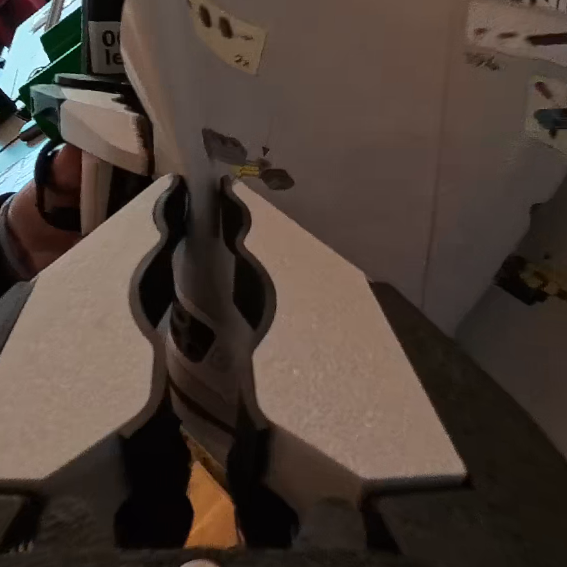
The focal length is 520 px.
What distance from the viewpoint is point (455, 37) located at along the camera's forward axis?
17.5 centimetres

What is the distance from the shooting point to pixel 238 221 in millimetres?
118

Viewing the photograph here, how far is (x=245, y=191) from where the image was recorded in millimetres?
124

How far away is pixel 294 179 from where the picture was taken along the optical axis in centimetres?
16.0

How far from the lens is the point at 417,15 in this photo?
0.170m

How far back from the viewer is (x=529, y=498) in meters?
0.069

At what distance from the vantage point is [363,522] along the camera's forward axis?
0.067 metres

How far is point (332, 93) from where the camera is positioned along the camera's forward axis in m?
0.162

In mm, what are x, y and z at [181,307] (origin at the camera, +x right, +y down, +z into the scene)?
(-31, 6, 149)

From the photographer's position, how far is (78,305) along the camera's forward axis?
8.6 centimetres

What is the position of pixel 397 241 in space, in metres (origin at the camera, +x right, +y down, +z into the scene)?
(0.034, -0.015, 0.171)
